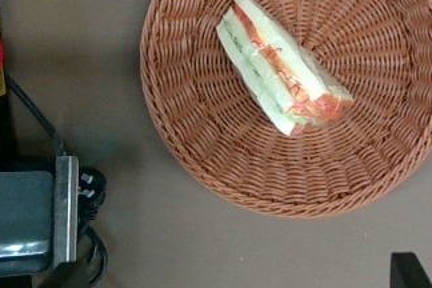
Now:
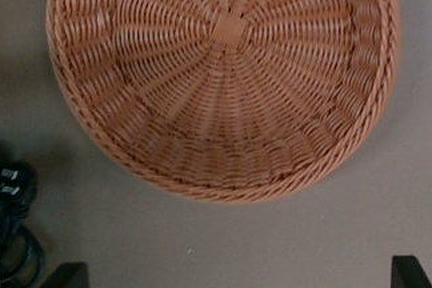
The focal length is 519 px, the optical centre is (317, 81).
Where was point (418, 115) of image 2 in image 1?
out of view
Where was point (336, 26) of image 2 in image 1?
[396, 62]
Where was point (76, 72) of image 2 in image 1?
[162, 90]
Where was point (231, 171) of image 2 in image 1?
[292, 187]
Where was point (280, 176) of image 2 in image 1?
[338, 195]
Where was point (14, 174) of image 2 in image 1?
[89, 178]
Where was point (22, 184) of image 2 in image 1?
[96, 188]
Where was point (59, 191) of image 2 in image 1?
[126, 196]
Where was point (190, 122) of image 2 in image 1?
[255, 140]
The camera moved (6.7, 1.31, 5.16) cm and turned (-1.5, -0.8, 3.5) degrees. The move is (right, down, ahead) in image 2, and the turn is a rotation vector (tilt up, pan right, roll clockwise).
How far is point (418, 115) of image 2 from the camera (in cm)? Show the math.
In image 1: out of view, so can't triangulate
Depth ≈ 49.3 cm
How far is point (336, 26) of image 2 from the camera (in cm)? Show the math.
In image 1: (396, 62)
Lens distortion: small
Corrected for the turn = (396, 62) rotated by (1.5, 0.8, -3.5) degrees = (402, 43)
Parallax in x = 402 − 336 = 66 px
Pixels from centre = 402 − 317 = 85 px
Depth = (focal length × move right − pixels from centre × move ahead) / parallax = (519 × 6.7 − 85 × 5.16) / 66 = (3477.3 − 438.6) / 66 = 3038.7 / 66 = 46.0 cm
